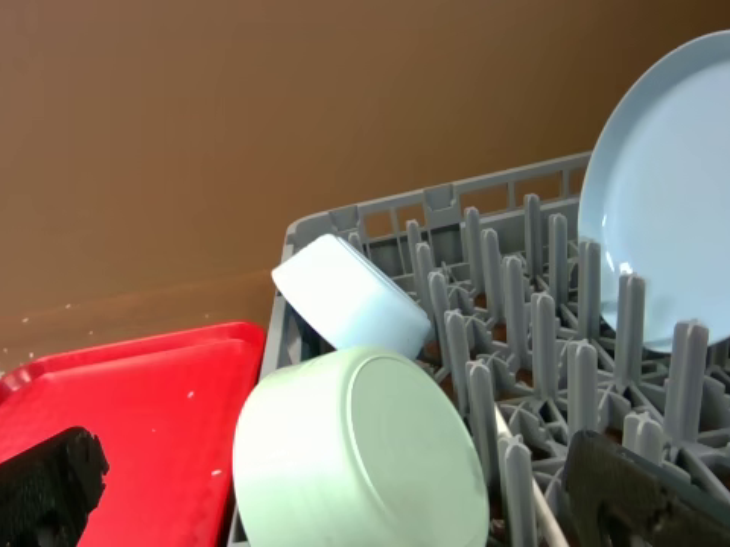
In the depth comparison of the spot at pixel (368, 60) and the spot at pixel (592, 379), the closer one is the spot at pixel (592, 379).
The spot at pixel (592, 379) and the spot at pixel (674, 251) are 13.2 centimetres apart.
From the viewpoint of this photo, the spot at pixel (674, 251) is 33.4 centimetres away.
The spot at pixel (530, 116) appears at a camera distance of 55.8 centimetres.
